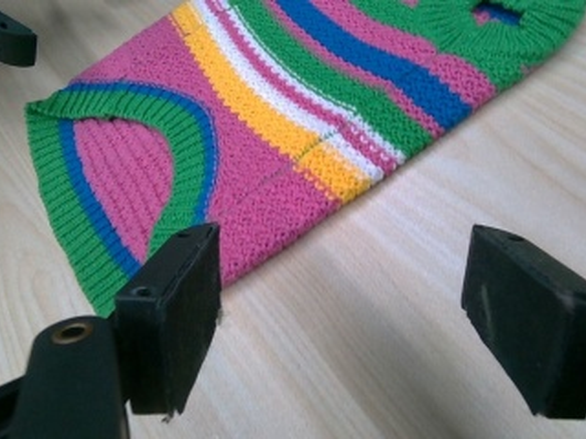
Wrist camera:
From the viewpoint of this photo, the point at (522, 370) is 7.4 centimetres away.
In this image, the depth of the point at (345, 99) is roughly 17.3 centimetres.
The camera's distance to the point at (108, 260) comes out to 16.9 centimetres.
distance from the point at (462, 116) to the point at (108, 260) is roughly 15.8 centimetres
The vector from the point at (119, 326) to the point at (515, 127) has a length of 15.5 centimetres.
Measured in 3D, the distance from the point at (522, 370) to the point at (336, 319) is 7.1 centimetres.
